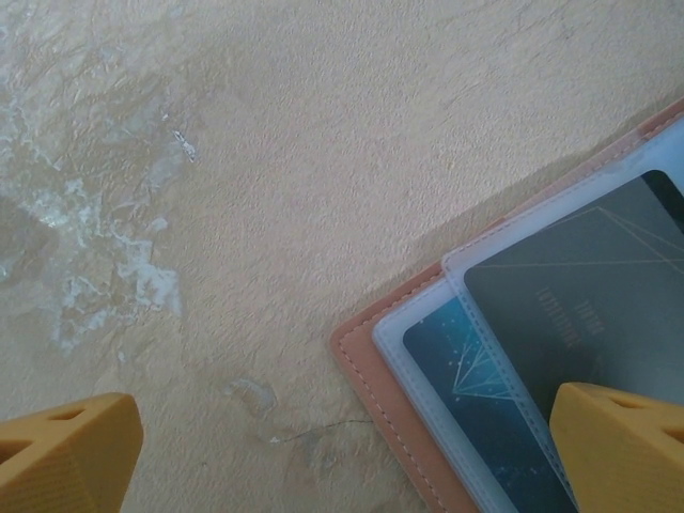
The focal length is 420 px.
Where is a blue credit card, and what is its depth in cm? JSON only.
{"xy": [445, 346], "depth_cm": 10.1}
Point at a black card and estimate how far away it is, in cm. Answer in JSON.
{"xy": [580, 301], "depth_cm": 9.8}
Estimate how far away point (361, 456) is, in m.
0.109
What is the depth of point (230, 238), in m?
0.122
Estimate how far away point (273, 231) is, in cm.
12.1
